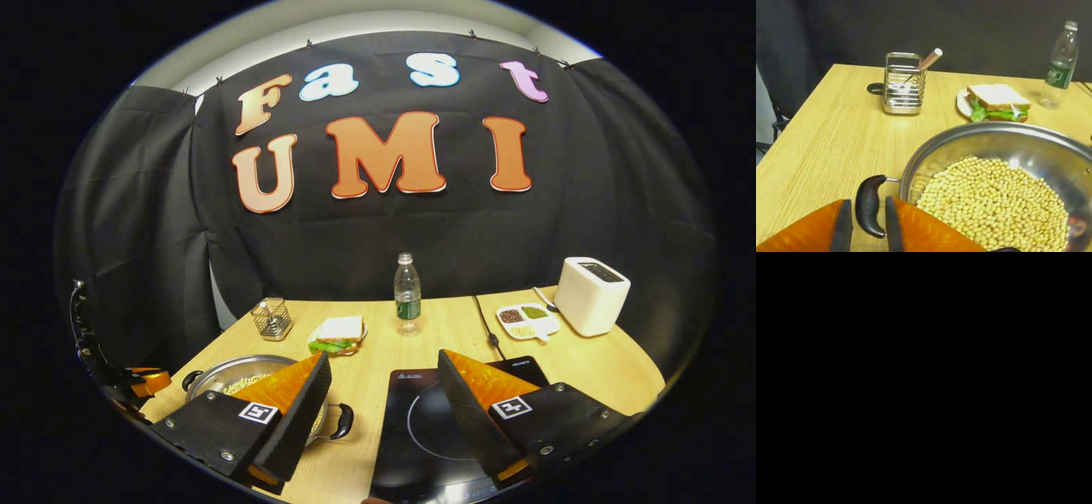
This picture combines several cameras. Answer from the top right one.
the sandwich at pixel <996, 100> depth: 48.0 cm
the table at pixel <804, 168> depth: 30.1 cm
the surface at <821, 175> depth: 30.1 cm
